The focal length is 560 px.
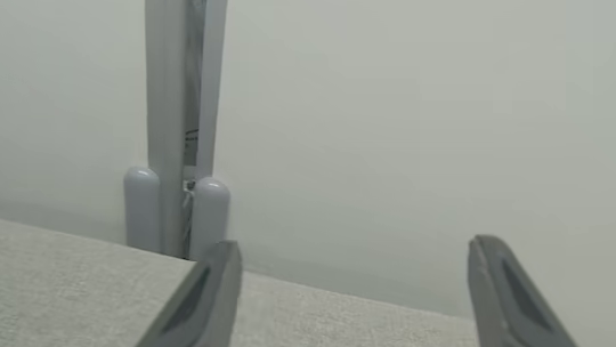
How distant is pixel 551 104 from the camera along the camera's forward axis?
1.660ft

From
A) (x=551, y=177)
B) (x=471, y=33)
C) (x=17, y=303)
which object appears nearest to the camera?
(x=17, y=303)

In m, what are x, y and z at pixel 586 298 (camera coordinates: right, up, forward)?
(0.318, -0.143, 0.620)

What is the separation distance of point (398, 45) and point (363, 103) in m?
0.07

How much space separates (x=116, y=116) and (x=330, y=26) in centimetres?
23.9

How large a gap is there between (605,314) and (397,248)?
0.26m

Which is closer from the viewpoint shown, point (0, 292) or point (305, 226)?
point (0, 292)

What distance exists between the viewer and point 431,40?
49.7 centimetres

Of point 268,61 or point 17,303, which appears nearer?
point 17,303

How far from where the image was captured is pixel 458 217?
0.59m

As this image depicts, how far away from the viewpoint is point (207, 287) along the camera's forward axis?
0.304 feet

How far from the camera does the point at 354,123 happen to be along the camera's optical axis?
0.56 meters

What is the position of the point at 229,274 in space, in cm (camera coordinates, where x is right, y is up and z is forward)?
(-1.4, -1.8, 9.8)

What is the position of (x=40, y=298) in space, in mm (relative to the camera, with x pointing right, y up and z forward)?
(-146, -69, 313)

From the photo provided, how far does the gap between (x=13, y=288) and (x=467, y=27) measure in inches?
15.36

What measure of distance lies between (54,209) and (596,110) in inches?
23.17

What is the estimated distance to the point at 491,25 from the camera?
0.48m

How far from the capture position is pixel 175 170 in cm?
62.4

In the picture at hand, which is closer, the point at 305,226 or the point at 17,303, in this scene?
the point at 17,303

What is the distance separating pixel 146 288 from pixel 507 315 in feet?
0.95

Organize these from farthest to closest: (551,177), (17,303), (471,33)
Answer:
(551,177)
(471,33)
(17,303)

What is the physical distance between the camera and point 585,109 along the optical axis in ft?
1.65

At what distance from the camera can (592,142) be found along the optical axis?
518 millimetres
